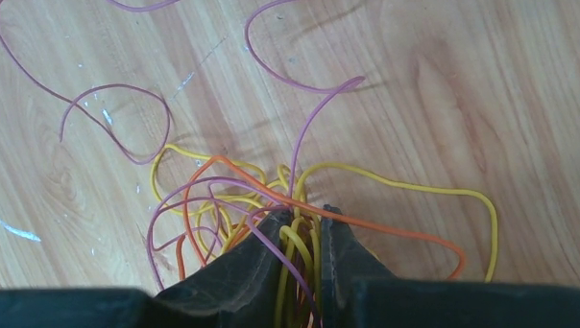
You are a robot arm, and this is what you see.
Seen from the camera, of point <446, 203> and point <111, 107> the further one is point <111, 107>.
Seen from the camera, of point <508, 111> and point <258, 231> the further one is point <508, 111>.
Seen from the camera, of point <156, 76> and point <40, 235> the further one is point <40, 235>.
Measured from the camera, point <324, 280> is 8.2 cm away.
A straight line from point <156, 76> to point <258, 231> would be 10.7 cm long.
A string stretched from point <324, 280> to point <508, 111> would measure 9.6 cm.
